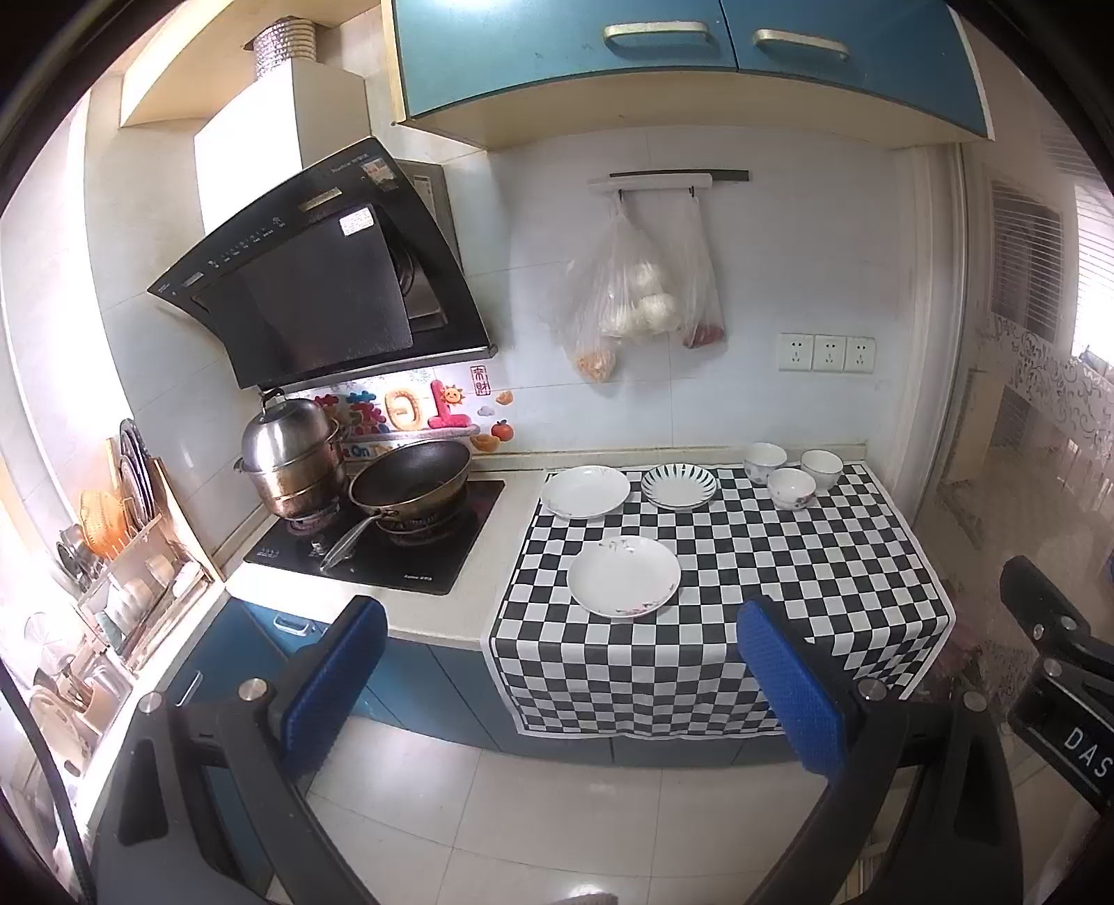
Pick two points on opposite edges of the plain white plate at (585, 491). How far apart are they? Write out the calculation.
Physical size ≈ 22.2 cm
Edges: (540, 495), (630, 491)
Size in pixels = √((630 − 540)² + (495 − 491)²) = 90 px
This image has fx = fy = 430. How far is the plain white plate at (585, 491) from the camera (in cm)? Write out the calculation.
Distance = focal length × physical size ÷ size in pixels = 430 × 22.2 ÷ 90 = 106.1 cm
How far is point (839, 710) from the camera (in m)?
0.06
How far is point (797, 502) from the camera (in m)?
0.84
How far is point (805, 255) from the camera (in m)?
0.75
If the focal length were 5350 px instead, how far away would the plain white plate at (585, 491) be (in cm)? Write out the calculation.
Distance = focal length × physical size ÷ size in pixels = 5350 × 22.2 ÷ 90 = 1319.7 cm
